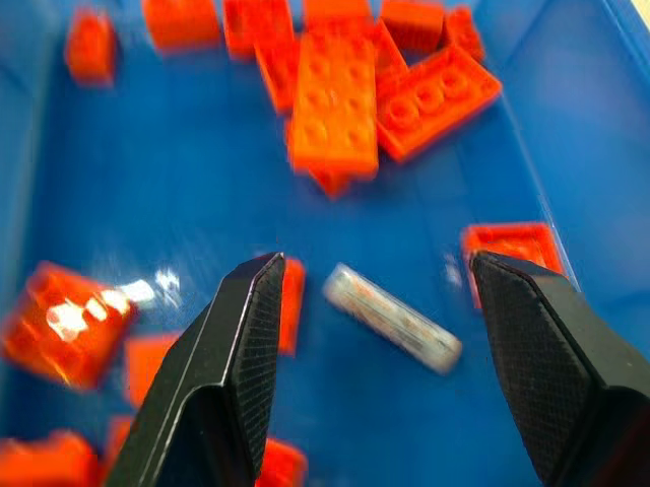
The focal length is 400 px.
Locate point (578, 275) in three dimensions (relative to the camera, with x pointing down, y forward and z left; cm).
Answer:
(1.2, 14.6, -9.5)

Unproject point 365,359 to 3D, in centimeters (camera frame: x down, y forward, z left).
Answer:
(4.0, 13.8, -1.5)

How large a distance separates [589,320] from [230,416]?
61 millimetres

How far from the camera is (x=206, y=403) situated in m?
0.060

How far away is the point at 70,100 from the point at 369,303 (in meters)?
0.160

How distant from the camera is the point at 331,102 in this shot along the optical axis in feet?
0.503

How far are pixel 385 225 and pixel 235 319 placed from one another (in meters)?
0.100

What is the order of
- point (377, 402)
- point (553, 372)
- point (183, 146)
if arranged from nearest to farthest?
point (553, 372) < point (377, 402) < point (183, 146)

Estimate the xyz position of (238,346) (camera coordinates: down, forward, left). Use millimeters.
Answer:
(17, 66, 14)

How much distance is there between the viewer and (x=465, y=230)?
0.160 metres

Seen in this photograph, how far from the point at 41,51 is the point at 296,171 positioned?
13.0cm

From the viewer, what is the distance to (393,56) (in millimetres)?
175

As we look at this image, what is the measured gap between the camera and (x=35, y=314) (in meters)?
0.129

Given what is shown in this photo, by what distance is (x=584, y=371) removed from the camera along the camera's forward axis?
0.199 ft

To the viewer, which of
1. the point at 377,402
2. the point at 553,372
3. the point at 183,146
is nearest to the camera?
the point at 553,372

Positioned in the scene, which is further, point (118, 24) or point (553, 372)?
point (118, 24)

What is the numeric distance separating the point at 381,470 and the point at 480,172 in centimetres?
12.3

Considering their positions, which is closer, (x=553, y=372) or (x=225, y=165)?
(x=553, y=372)

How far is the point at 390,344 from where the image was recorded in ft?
0.462

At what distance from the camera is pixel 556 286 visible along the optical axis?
0.074 m

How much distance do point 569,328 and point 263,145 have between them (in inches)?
5.41

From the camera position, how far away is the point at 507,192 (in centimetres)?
16.8

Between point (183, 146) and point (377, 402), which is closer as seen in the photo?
point (377, 402)
